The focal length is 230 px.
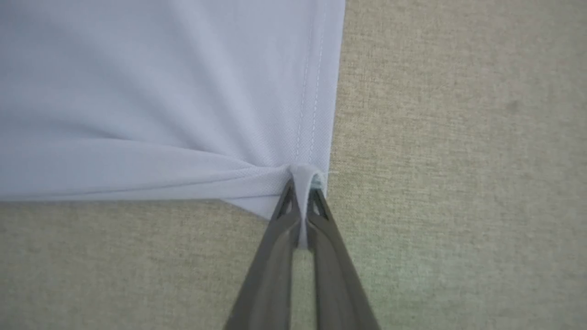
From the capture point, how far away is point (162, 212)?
4.10 inches

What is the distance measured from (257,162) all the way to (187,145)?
33 mm

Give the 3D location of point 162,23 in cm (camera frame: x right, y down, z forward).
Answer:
(-6.7, -7.2, 11.3)

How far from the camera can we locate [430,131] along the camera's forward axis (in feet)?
0.362

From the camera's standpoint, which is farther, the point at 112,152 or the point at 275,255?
the point at 112,152

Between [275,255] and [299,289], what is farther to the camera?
[299,289]

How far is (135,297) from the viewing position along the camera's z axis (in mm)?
100

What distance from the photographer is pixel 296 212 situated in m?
0.081

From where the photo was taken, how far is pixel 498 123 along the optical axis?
0.113 metres

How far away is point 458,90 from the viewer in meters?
0.114

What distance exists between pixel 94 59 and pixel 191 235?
0.333ft

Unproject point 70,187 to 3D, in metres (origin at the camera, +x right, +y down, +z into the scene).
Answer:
(-0.107, 0.011, 0.104)

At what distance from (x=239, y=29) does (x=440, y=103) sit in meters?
0.108

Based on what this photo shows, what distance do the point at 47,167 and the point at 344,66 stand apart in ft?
0.509

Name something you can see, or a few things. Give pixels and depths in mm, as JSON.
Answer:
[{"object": "stitched hem", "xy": [312, 138], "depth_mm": 107}]

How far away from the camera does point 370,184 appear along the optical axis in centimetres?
10.6

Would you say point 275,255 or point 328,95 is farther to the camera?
point 328,95

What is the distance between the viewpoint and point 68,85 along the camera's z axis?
109 millimetres
